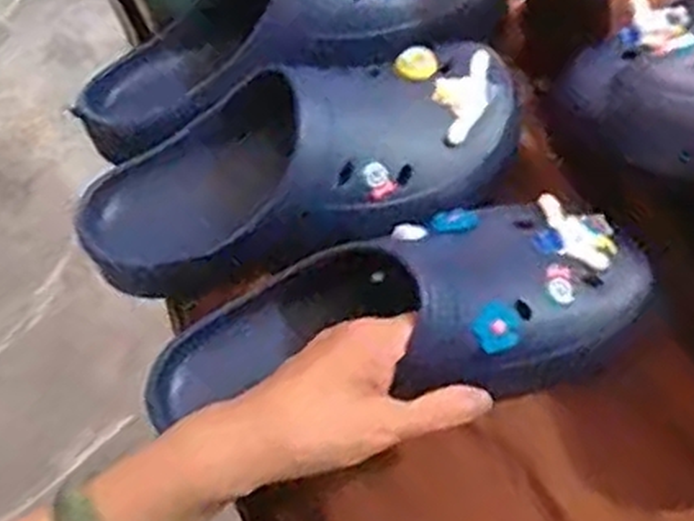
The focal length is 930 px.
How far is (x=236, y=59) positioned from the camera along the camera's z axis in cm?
57.3

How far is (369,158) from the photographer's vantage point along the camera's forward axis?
53.5cm

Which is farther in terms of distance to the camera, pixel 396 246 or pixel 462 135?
pixel 462 135

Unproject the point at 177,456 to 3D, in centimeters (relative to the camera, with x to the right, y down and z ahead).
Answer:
(-7.6, 8.9, 43.3)

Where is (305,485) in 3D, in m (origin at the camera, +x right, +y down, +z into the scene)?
(-0.020, 0.118, 0.496)

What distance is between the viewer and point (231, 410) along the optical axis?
0.44m

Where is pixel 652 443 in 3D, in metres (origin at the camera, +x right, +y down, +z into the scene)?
(0.165, 0.098, 0.491)

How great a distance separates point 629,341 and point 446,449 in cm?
11.6

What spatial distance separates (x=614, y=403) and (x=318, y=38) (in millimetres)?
283

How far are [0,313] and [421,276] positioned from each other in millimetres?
938

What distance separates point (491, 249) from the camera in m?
0.50

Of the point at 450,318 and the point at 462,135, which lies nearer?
the point at 450,318

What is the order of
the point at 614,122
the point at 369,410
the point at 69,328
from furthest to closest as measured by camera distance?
the point at 69,328 > the point at 614,122 > the point at 369,410

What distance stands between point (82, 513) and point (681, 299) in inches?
12.59

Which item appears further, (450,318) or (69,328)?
(69,328)

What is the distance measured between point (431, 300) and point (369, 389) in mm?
53

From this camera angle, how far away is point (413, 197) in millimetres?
543

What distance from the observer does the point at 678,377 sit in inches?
19.31

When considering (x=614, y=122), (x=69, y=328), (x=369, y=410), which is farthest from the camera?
(x=69, y=328)

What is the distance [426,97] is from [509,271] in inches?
5.22

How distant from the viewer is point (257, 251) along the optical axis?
53.3 cm

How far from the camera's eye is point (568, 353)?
0.50 m

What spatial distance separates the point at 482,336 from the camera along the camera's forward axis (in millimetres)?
461
